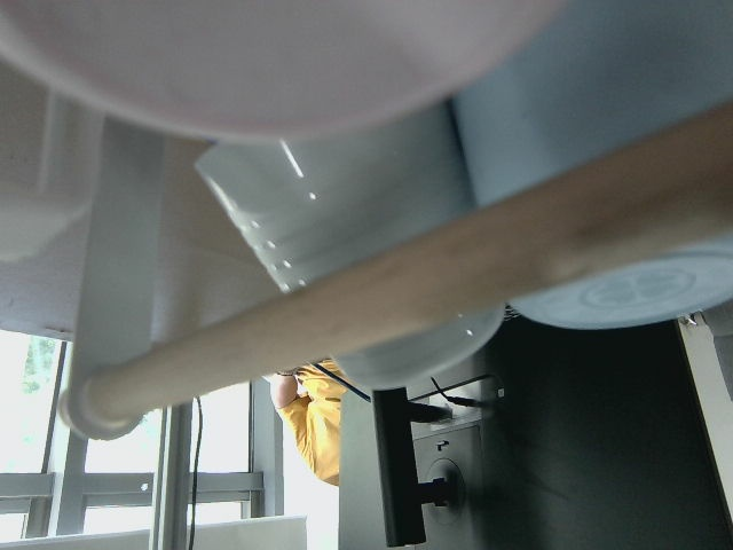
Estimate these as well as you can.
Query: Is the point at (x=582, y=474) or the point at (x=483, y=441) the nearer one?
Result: the point at (x=582, y=474)
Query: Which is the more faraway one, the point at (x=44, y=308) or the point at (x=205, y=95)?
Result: the point at (x=44, y=308)
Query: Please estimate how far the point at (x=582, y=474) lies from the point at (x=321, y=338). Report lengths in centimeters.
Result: 43.7 cm
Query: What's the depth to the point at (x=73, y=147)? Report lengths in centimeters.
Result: 9.2 cm
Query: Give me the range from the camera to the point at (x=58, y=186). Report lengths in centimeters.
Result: 8.0 cm
